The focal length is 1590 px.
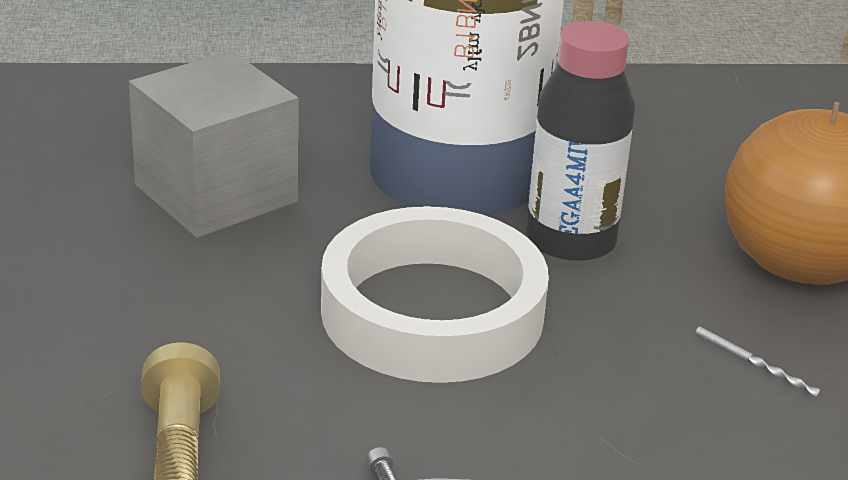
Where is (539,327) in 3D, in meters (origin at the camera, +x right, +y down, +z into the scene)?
(0.049, 0.037, 0.677)

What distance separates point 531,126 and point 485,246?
71mm

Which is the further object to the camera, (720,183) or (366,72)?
(366,72)

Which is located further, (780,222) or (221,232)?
(221,232)

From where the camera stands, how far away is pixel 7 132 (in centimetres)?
80.6

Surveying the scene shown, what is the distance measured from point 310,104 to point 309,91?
0.048 feet

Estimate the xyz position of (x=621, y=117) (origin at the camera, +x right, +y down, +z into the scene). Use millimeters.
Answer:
(87, -54, 698)

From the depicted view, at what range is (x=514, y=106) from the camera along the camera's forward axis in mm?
733

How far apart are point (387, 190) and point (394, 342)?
142 mm

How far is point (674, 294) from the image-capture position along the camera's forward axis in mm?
715

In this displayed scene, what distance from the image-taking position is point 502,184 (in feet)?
2.48

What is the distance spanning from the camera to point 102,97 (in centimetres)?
84.1

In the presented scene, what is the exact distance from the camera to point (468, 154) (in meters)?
0.74

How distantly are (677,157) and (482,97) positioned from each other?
14.1 centimetres

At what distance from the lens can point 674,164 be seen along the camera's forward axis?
2.662 feet

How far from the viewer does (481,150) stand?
740mm

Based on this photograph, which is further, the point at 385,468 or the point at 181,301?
the point at 181,301
